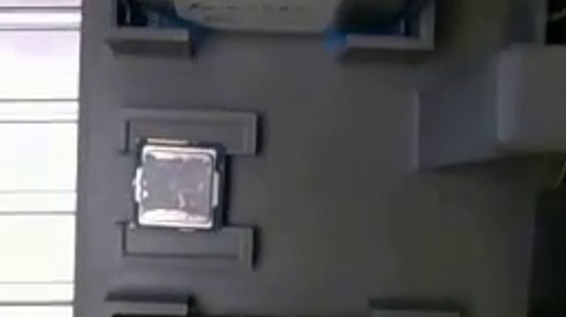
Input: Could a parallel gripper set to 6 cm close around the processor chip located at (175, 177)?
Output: yes
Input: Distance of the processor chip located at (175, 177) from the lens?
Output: 35.5 cm
